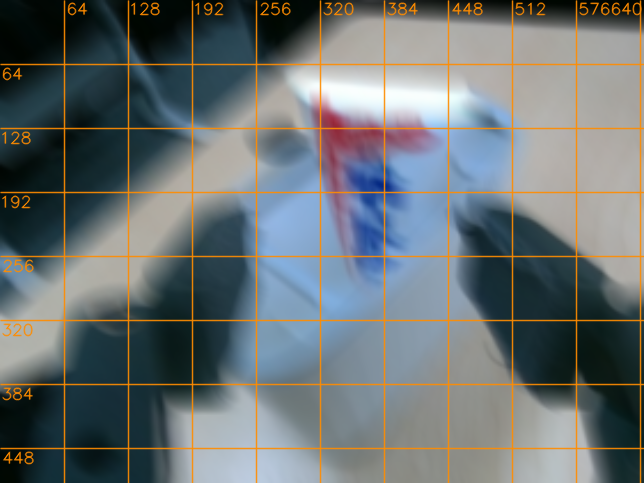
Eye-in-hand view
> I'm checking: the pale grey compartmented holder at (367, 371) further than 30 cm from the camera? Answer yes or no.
no
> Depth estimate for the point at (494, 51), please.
The depth of the point at (494, 51) is 41.6 cm.
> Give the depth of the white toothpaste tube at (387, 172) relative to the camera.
Seen from the camera, the white toothpaste tube at (387, 172) lies at a depth of 14.6 cm.
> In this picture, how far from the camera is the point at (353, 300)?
In this image, the depth of the point at (353, 300) is roughly 14.2 cm.
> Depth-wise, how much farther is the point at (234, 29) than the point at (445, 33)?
Relative to the point at (445, 33), the point at (234, 29) is further back by 186.3 cm.
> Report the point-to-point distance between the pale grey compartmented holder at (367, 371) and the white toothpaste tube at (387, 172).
A straight line from the pale grey compartmented holder at (367, 371) to the white toothpaste tube at (387, 172) would be 7.9 cm long.
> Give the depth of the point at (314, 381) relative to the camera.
The point at (314, 381) appears at a camera distance of 14.5 cm.
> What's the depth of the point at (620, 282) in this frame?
The depth at the point at (620, 282) is 23.8 cm.
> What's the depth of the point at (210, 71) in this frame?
The point at (210, 71) appears at a camera distance of 205.8 cm.
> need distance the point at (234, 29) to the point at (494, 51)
Going straight from the point at (234, 29) to the point at (494, 51) covers 221.8 cm.
